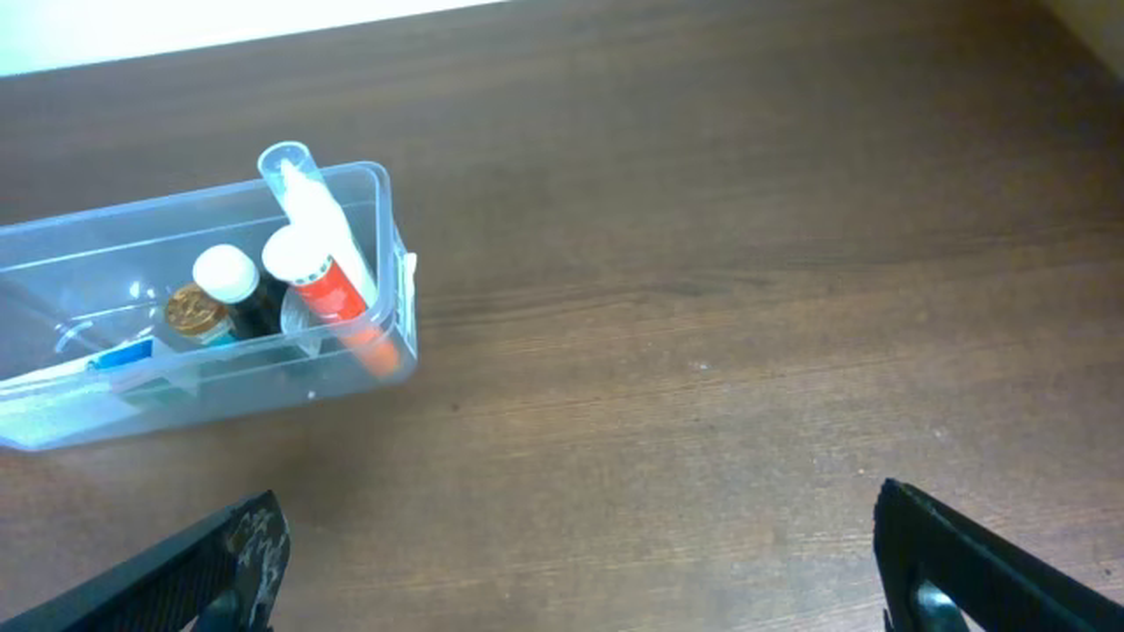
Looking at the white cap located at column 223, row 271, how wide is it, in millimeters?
~35 mm
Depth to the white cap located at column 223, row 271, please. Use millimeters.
~327 mm
